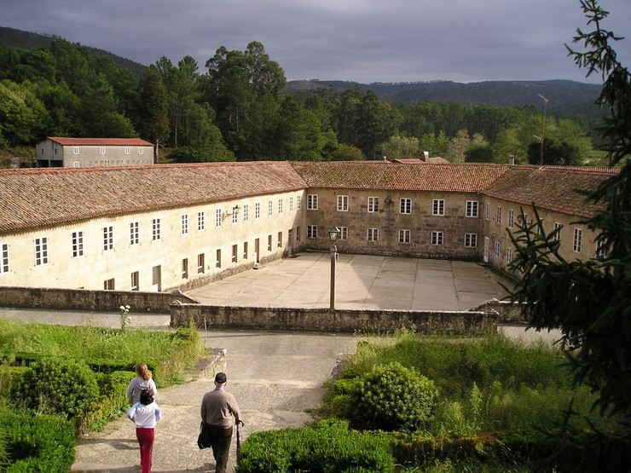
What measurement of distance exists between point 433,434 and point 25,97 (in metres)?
82.7

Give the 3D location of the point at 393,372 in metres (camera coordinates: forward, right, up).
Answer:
(11.02, 1.41, -2.47)

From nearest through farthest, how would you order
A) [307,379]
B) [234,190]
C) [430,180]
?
[307,379], [234,190], [430,180]

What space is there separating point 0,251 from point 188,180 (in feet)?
48.3

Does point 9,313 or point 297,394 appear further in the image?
point 9,313

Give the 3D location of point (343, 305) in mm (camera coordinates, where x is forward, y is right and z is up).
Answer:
(30125, 1372, -3420)

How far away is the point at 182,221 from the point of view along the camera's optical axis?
110 ft

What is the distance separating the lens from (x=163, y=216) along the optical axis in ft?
105

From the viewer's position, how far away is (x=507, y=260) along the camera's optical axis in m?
38.0

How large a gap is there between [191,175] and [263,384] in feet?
82.3

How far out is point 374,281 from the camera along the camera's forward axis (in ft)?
122

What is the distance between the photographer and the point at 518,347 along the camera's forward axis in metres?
15.5

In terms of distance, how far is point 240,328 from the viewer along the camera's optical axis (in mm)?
20641

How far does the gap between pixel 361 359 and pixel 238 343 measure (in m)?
6.10

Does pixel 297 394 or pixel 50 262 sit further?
pixel 50 262

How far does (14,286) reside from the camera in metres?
22.7

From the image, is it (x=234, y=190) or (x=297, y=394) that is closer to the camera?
(x=297, y=394)

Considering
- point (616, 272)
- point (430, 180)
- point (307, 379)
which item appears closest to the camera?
point (616, 272)

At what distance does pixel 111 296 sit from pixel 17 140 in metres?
63.9

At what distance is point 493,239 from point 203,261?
65.7 ft

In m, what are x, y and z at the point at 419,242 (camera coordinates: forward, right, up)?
(46.66, 8.01, -0.46)

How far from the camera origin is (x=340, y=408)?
11266mm

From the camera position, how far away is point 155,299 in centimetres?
2247
